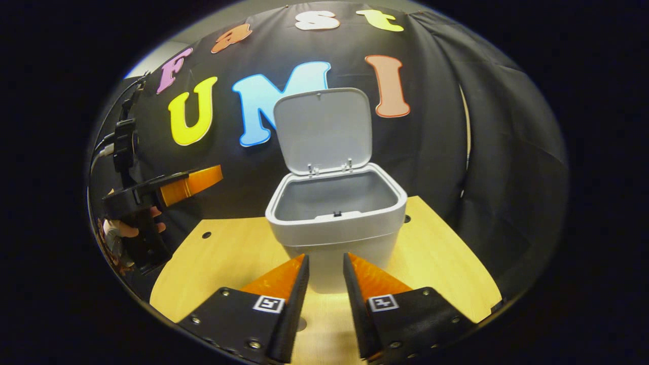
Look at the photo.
1. What distance separates the spot at (295, 264) from the camera?
It's roughly 11.8cm from the lens.
2. What's the z-distance of the pale wooden desk seen at (446, 253) from the camera?
Looks like 32.7cm.
3. Find the distance between the spot at (285, 145) and the camera.
Somewhere near 32.2cm.
4. Compute the depth of the grey garbage bin seen at (337, 230) in camera coordinates.
About 19.6cm from the camera.
5. Compute the norm of the vector from the grey garbage bin seen at (337, 230) to the pale wooden desk seen at (446, 253).
About 39.0cm apart.
